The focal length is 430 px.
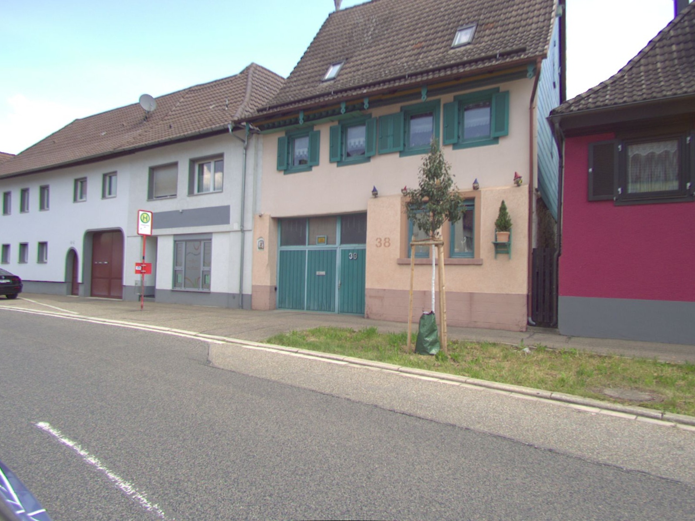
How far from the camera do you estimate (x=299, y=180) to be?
1336cm

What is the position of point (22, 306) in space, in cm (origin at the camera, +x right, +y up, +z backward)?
(-1156, -158, -1535)

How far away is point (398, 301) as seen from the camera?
37.0 ft

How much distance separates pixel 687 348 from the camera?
7.36 meters

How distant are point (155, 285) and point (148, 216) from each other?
154 inches

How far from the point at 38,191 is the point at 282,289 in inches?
642

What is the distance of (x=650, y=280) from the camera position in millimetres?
8408

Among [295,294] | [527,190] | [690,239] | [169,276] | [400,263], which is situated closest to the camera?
[690,239]

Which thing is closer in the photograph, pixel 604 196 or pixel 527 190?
pixel 604 196

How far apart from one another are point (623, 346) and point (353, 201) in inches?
287

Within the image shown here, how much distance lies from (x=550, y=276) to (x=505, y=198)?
1948 millimetres

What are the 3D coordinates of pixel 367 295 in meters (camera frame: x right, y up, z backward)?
(0.56, -0.99, -12.36)

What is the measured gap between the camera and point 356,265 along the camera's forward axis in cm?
1259

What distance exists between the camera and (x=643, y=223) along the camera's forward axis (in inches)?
334

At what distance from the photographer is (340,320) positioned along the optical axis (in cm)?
1108

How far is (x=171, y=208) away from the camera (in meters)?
16.4

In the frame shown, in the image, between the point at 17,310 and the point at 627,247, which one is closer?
the point at 627,247

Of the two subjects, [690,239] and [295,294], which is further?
[295,294]

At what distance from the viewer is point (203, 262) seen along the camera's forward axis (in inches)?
613

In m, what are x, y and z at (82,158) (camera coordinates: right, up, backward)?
(-11.41, 4.26, -18.59)

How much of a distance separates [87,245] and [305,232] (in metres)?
12.3

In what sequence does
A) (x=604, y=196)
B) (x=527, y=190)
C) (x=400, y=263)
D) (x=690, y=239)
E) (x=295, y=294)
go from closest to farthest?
(x=690, y=239)
(x=604, y=196)
(x=527, y=190)
(x=400, y=263)
(x=295, y=294)

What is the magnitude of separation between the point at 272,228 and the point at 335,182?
8.99 ft
